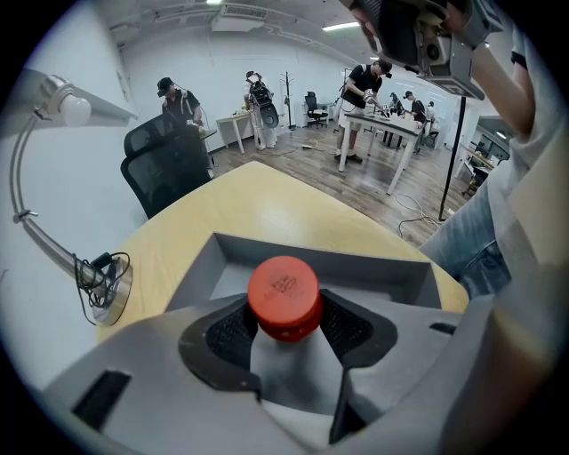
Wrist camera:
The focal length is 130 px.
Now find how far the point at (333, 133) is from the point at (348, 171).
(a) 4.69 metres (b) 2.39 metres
(b)
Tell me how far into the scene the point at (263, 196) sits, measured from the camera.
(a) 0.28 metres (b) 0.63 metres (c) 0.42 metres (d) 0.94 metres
(a)
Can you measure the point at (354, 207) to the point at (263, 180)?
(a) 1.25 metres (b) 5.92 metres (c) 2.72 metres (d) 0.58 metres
(a)
